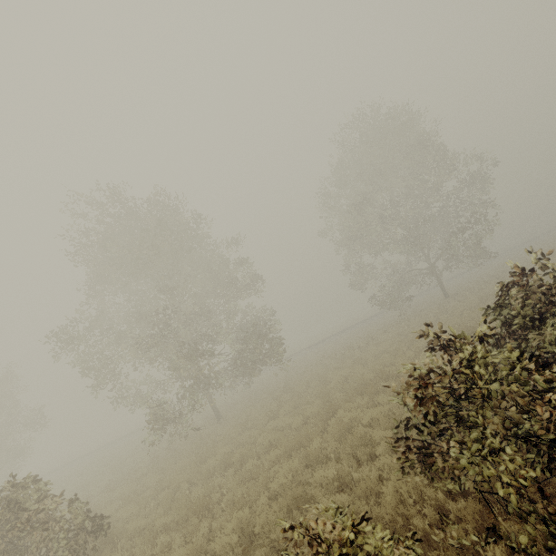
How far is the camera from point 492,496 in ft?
14.7

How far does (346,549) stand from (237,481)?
23.9 ft

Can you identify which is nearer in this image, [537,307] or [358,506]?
[358,506]

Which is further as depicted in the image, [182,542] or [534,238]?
[534,238]

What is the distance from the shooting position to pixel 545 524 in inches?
128

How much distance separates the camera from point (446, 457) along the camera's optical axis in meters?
4.19

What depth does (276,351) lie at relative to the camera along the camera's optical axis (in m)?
19.6

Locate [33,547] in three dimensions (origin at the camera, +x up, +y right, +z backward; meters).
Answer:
(-7.20, -6.54, -7.86)

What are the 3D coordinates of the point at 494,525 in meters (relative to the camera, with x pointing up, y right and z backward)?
(-3.53, 3.09, -4.19)

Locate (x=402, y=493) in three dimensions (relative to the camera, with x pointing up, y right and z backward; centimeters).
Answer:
(-386, 222, -523)

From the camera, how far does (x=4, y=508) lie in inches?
299

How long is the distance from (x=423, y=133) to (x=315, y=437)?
2454cm

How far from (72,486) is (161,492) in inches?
656

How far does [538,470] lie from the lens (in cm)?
368

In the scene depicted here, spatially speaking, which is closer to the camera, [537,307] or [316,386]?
[537,307]

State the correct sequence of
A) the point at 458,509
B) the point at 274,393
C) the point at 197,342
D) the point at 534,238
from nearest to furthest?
the point at 458,509 → the point at 197,342 → the point at 274,393 → the point at 534,238

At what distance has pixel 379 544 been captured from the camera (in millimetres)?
2942

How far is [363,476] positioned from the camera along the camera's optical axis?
21.9ft

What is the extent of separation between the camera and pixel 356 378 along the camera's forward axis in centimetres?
1479

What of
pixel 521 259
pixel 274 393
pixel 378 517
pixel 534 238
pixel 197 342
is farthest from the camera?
pixel 534 238
